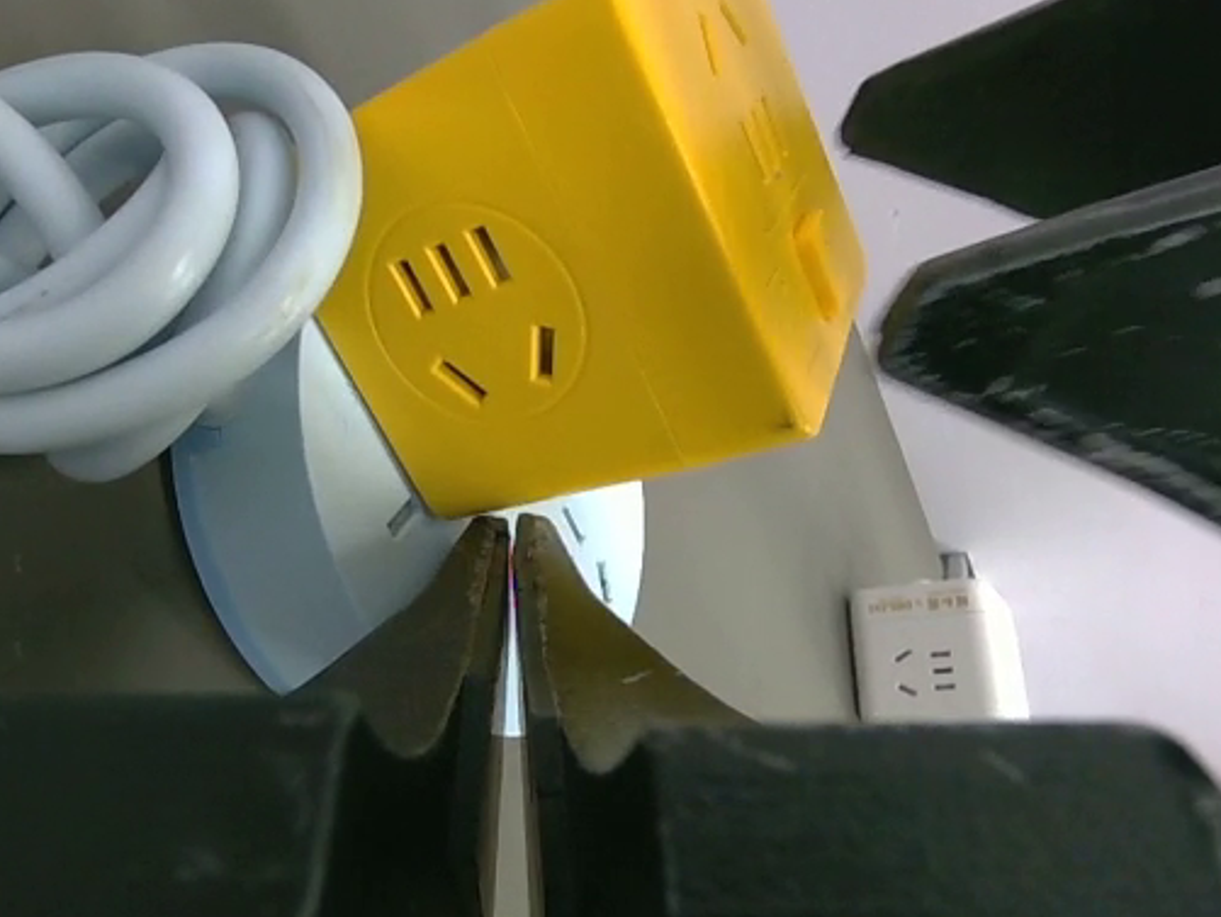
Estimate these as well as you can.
> Seen from the camera, which is farther off, the yellow cube plug or the white adapter at pixel (935, 643)?
The white adapter
> Can you estimate how wide the yellow cube plug actually is? No need to be exact.
Approx. 78 millimetres
> How far does the yellow cube plug at pixel (599, 285) sit from the white adapter at pixel (935, 643)? No need to be exact.
Approx. 334 millimetres
